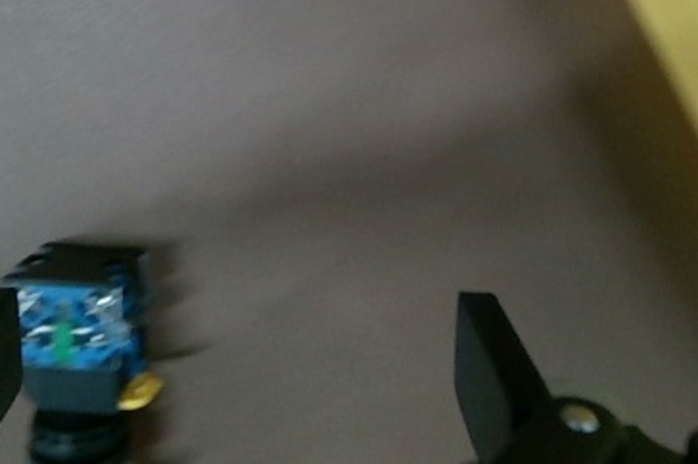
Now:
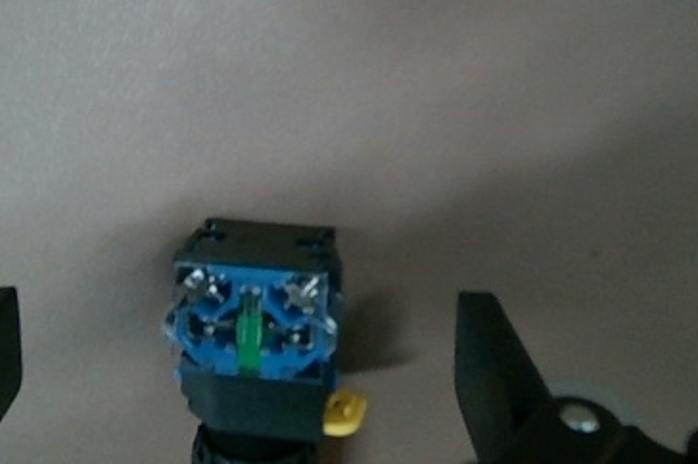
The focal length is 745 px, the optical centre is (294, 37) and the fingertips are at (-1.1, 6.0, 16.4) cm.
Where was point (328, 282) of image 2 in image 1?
[124, 293]
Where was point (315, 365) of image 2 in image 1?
[111, 357]
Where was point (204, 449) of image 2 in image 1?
[36, 424]
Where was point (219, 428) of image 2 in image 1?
[46, 408]
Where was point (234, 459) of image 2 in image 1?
[57, 430]
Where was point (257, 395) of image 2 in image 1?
[70, 382]
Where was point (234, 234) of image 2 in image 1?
[57, 258]
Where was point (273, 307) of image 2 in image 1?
[77, 315]
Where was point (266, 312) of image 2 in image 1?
[73, 319]
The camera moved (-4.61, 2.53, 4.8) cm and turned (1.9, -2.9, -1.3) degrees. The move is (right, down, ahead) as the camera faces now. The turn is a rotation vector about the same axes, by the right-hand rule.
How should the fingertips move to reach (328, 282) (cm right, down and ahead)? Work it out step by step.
Same point in image 1: (124, 293)
Lens distortion: small
Without the rotation = (124, 293) rotated by (-1.9, 2.9, 1.3) degrees = (155, 315)
Shift in x = 155 − 328 = -173 px
Pixels from centre = 155 − 294 = -139 px
Depth = (focal length × move right − pixels from centre × move ahead) ÷ shift = (745 × (-4.61) − (-139) × 4.8) ÷ (-173) = (-3434.45 − (-667.2)) ÷ (-173) = -2767.25 ÷ (-173) = 16.0 cm
Right of the camera = (x − centre x) × depth ÷ focal length = (328 − 294) × 16.0 ÷ 745 = 0.7 cm
Down from the camera = (y − centre y) × depth ÷ focal length = (282 − 37) × 16.0 ÷ 745 = 5.3 cm
Offset = (right, down, depth) − fingertips = (0.7, 5.3, 16.0) − (-1.1, 6.0, 16.4) = (1.8, -0.7, -0.4) cm
Would closing now pinch that exact spot? yes
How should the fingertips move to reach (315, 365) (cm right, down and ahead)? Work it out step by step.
Same point in image 1: (111, 357)
Lens distortion: small
Without the rotation = (111, 357) rotated by (-1.9, 2.9, 1.3) degrees = (141, 379)
Shift in x = 141 − 315 = -174 px
Pixels from centre = 141 − 294 = -153 px
Depth = (focal length × move right − pixels from centre × move ahead) ÷ shift = (745 × (-4.61) − (-153) × 4.8) ÷ (-174) = (-3434.45 − (-734.4)) ÷ (-174) = -2700.05 ÷ (-174) = 15.5 cm
Right of the camera = (x − centre x) × depth ÷ focal length = (315 − 294) × 15.5 ÷ 745 = 0.4 cm
Down from the camera = (y − centre y) × depth ÷ focal length = (365 − 37) × 15.5 ÷ 745 = 6.8 cm
Offset = (right, down, depth) − fingertips = (0.4, 6.8, 15.5) − (-1.1, 6.0, 16.4) = (1.5, 0.8, -0.9) cm
Would closing now pinch that exact spot? yes
